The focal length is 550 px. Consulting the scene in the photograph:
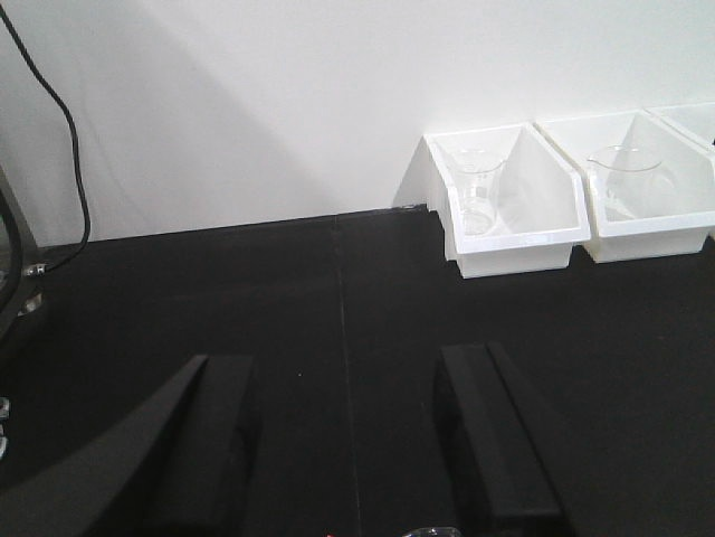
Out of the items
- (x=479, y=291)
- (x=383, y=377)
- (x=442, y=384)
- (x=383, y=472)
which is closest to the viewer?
(x=442, y=384)

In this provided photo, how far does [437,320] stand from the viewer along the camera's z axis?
2.021ft

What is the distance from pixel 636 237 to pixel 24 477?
678 mm

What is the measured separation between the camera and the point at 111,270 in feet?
2.55

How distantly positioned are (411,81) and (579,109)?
24.6 centimetres

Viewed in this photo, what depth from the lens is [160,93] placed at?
2.442 feet

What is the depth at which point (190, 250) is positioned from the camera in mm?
805

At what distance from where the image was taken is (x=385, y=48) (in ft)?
2.39

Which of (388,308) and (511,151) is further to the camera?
(511,151)

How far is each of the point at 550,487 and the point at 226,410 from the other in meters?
0.05

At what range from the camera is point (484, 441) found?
85 millimetres

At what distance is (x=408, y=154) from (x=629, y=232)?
0.32 m

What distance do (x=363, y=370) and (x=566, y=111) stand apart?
0.49 metres

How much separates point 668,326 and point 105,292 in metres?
0.67

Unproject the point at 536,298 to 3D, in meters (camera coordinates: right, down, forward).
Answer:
(0.218, 0.062, 0.630)

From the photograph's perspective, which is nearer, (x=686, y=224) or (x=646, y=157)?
(x=686, y=224)

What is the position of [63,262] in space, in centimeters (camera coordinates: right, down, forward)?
(-39.1, 2.6, 76.9)

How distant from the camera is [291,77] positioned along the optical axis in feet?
2.44

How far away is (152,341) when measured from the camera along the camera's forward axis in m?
0.64

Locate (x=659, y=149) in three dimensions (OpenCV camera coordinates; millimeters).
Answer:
(412, -123, 728)

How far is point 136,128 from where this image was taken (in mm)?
767

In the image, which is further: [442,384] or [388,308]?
[388,308]

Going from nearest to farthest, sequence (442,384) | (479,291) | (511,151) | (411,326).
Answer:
(442,384) → (411,326) → (479,291) → (511,151)
